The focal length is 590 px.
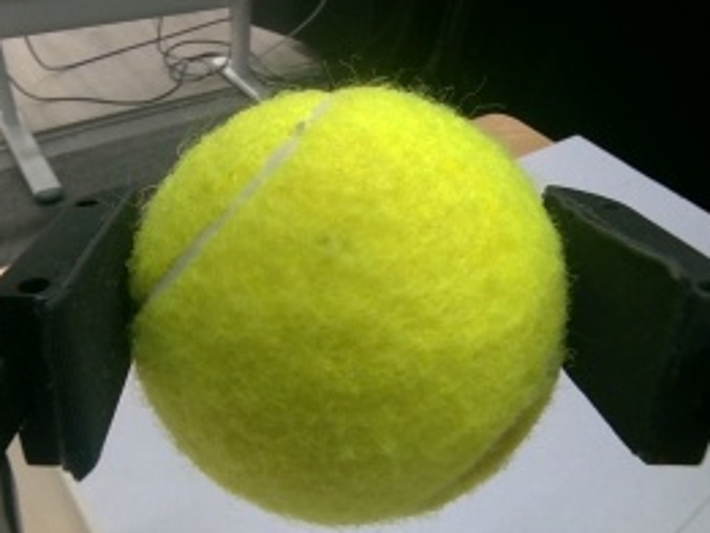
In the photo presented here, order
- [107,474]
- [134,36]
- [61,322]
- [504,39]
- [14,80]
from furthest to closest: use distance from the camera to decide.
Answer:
[134,36] → [14,80] → [504,39] → [107,474] → [61,322]

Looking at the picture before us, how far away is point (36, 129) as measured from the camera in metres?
1.694

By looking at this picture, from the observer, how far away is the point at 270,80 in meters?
2.121

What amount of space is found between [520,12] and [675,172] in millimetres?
543

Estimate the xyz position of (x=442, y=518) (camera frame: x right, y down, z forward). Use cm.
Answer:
(4.6, 13.4, 31.6)

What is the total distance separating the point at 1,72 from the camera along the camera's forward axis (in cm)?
149.9

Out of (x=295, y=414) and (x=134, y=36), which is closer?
(x=295, y=414)

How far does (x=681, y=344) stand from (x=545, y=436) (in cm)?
31.1

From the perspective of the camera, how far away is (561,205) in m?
0.107

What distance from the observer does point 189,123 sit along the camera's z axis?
6.099 feet

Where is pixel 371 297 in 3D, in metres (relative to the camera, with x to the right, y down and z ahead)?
(0.002, 0.004, 0.079)

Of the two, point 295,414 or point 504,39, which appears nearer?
point 295,414

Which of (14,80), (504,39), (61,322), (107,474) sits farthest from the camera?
(14,80)

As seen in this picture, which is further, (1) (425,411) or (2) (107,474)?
(2) (107,474)

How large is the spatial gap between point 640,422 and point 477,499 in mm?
262

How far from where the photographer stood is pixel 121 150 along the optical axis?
1688 millimetres

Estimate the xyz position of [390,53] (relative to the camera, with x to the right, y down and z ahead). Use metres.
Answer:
(0.105, -0.661, 1.855)

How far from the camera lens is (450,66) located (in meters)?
1.609

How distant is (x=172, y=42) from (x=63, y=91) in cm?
55.3

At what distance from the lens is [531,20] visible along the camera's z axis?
1.494 meters

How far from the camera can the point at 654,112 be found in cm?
132.0

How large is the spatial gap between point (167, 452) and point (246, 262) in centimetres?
26.5
